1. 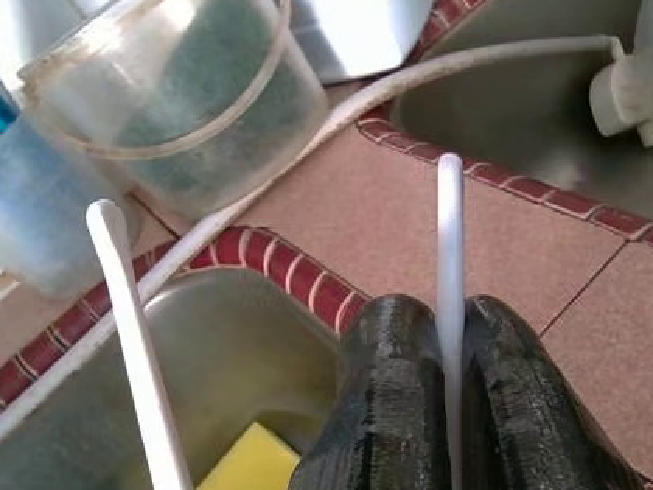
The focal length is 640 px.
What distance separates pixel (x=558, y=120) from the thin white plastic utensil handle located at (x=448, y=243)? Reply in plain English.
Straight line: 34.8 cm.
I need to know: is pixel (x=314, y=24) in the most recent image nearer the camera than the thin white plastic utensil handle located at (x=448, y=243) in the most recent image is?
No.
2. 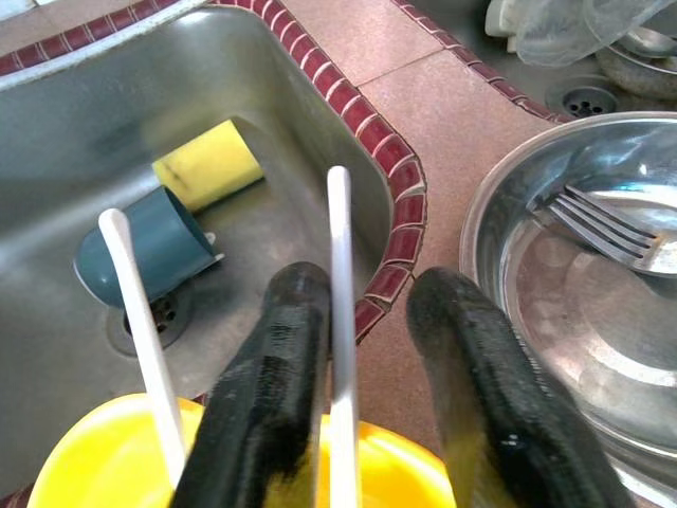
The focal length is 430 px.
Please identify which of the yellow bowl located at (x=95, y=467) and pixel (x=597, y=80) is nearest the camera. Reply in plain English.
The yellow bowl located at (x=95, y=467) is closest.
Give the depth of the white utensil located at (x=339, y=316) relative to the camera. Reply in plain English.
Estimated at 9.5 cm.
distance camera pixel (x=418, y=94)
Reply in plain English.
About 23.8 cm from the camera.
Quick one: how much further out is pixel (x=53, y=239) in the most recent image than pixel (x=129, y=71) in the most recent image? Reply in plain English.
Looks like 6.8 cm.
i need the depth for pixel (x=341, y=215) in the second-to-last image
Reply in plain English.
The camera is 26.5 cm from pixel (x=341, y=215) in the second-to-last image.
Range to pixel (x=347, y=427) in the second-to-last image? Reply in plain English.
I'd say 6.3 cm.
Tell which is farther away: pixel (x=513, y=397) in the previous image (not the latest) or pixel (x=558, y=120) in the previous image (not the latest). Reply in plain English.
That would be pixel (x=558, y=120) in the previous image (not the latest).
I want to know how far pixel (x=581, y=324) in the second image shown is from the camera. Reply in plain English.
15.8 cm.
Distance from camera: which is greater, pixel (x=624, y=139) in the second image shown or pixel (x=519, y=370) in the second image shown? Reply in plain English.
That's pixel (x=624, y=139) in the second image shown.
